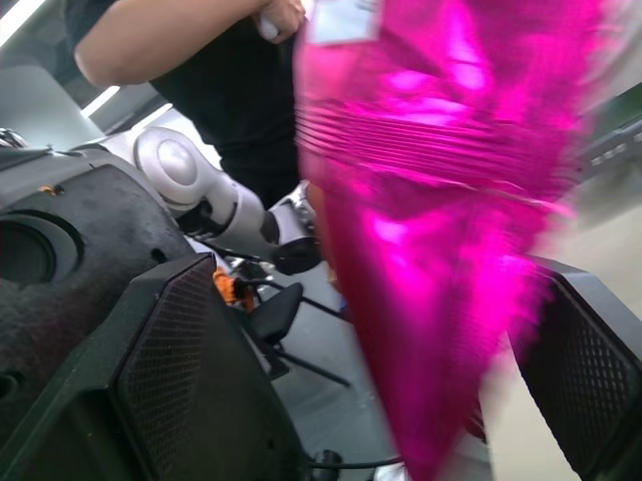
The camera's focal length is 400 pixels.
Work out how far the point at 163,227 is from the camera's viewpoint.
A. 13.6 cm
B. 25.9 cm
B
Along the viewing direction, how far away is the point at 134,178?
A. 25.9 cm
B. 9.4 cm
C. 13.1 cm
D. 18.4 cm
A
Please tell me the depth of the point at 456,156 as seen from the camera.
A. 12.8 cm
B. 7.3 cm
B
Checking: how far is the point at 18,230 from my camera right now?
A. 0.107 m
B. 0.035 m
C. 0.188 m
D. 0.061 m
C
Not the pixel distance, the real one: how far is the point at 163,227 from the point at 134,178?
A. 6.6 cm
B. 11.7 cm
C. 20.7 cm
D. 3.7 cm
D
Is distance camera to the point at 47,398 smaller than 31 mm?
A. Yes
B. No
B
